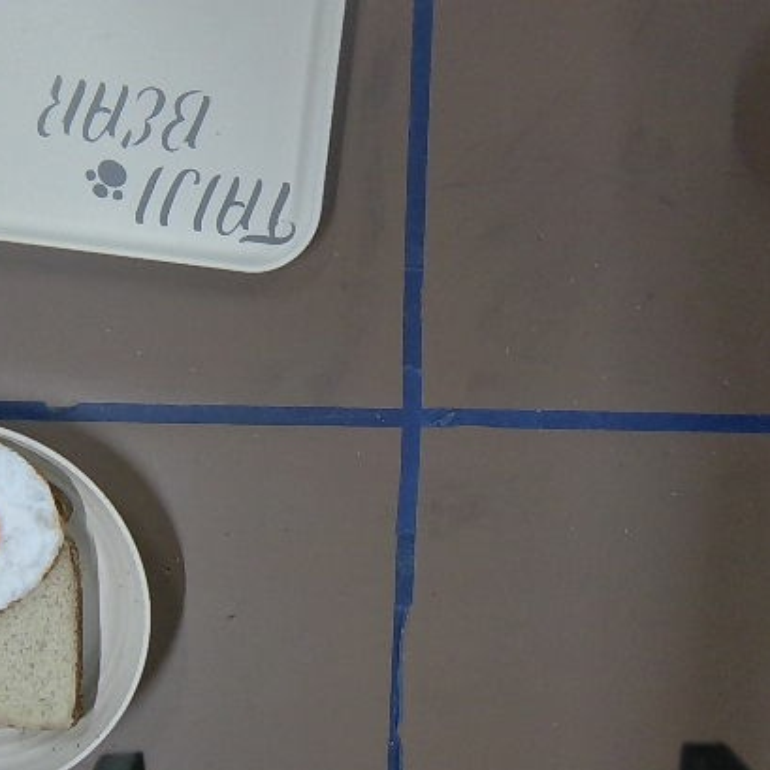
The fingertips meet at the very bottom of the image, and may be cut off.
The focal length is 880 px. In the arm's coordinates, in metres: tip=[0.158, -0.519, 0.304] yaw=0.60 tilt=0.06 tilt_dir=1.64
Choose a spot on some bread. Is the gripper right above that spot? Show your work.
Bread: pixel (6, 669)
Spot straight below the gripper: (349, 528)
Gap right in the picture ≈ -0.180 m
Gap up in the picture ≈ -0.066 m
Picture right, in the arm's axes = (cos(yaw), sin(yaw)) = (cos(0.60), sin(0.60)) = (0.825, 0.565)
Picture up, in the arm's axes = (-sin(yaw), cos(yaw)) = (-0.565, 0.825)
Move = gap right × picture right + gap up × picture up = -0.180 × (0.825, 0.565) + (-0.066) × (-0.565, 0.825) = (-0.111, -0.156) m
Target = tip + move = (0.158, -0.519) + (-0.111, -0.156) = (0.047, -0.675) m
Distance to move = √((-0.111)² + (-0.156)²) = 0.191 m
Lined up (within 0.02 m)? 0.191 ≥ 0.02, so no
